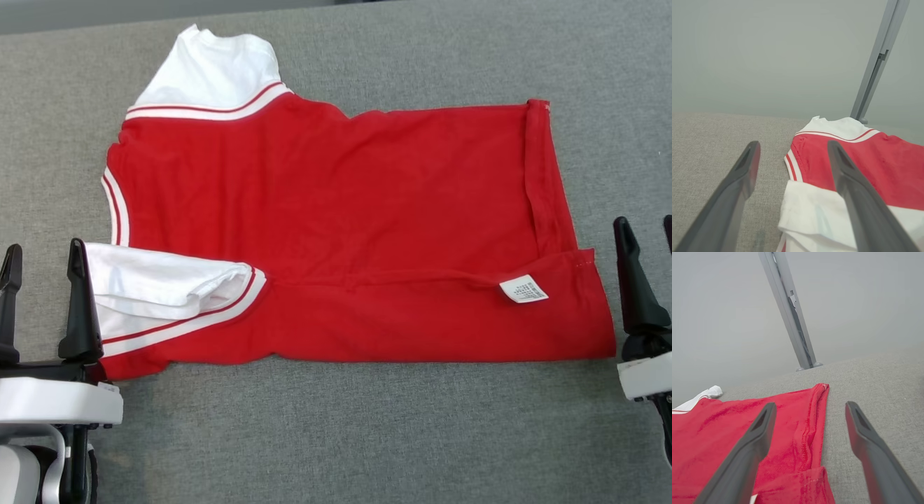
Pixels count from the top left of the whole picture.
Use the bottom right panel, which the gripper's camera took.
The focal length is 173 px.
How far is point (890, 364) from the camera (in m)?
0.297
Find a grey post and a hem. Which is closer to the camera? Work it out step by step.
Grey post: pixel (790, 311), depth: about 60.0 cm
Hem: pixel (812, 419), depth: about 21.5 cm
Depths: 21.5 < 60.0
Closer to the camera: hem
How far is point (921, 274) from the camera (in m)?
0.498
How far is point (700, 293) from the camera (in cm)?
57.5
